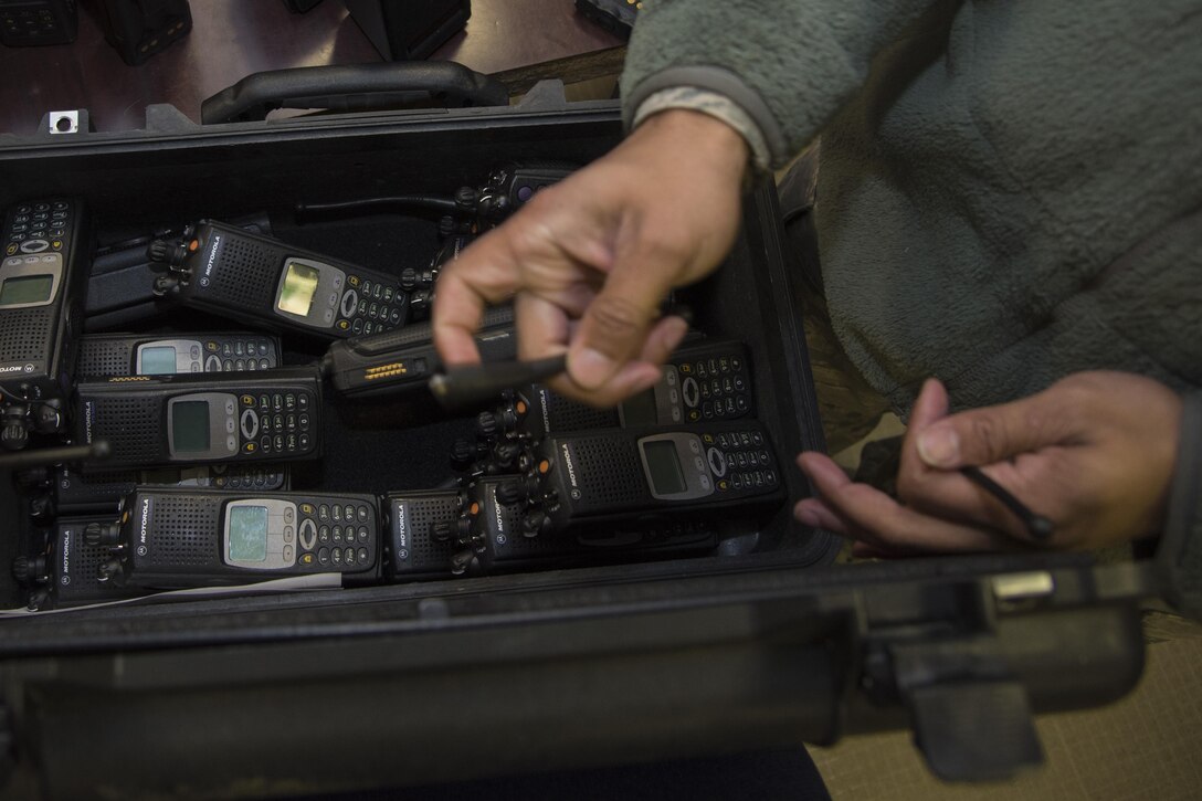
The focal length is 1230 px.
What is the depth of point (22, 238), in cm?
84.9
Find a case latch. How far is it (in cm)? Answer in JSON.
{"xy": [974, 729], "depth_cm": 51.6}
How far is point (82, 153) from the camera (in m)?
0.83
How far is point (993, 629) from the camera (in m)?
0.54
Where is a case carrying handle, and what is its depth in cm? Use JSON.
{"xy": [352, 91], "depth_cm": 85.8}
